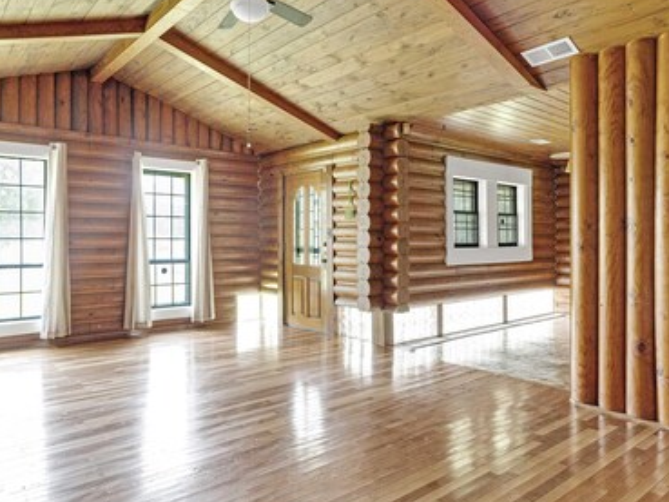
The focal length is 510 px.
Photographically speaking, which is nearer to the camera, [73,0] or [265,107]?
[73,0]

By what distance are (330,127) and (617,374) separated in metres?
4.57

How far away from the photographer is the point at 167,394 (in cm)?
448

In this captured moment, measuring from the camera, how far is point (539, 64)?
462 cm

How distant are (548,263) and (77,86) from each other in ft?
27.7

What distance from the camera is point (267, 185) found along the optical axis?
8509 millimetres

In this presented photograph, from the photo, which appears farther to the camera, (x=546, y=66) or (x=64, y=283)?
(x=64, y=283)

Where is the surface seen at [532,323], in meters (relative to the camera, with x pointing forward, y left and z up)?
(9.00, -3.38, -1.24)

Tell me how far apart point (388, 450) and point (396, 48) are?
3570mm

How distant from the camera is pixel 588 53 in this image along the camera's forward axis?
4180mm

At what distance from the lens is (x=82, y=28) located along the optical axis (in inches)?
197

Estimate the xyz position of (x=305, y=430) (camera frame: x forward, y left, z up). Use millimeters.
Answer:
(3684, 215, -1281)

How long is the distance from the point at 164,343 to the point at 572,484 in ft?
16.7

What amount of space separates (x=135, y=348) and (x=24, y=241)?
211 cm

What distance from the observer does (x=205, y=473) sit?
297cm

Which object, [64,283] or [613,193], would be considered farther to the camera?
[64,283]

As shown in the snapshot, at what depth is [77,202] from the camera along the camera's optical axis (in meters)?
6.79

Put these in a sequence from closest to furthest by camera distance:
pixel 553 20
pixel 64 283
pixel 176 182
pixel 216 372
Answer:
pixel 553 20 → pixel 216 372 → pixel 64 283 → pixel 176 182

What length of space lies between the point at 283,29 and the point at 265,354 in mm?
3608

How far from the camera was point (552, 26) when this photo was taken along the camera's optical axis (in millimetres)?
4051

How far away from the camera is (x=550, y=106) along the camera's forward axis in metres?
5.92

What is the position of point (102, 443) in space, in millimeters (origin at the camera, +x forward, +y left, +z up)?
(3377, 1551, -1277)

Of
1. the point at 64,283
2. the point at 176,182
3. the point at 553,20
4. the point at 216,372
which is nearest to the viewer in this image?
the point at 553,20
